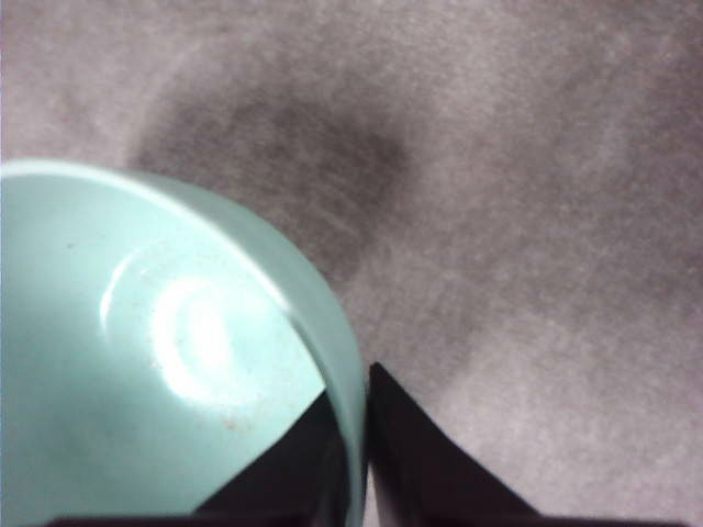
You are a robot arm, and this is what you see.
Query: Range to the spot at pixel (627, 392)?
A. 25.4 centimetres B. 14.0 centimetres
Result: B.
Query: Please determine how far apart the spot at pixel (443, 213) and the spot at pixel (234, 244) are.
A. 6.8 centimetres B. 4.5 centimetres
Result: A.
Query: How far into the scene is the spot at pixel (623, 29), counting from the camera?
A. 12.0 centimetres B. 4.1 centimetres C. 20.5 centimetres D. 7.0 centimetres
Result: A.
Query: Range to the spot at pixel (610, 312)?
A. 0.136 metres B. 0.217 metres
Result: A.
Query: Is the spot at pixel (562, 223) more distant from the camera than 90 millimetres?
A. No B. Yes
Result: B.
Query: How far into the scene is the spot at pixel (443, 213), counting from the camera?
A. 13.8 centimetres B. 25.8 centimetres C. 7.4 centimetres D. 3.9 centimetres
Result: A.
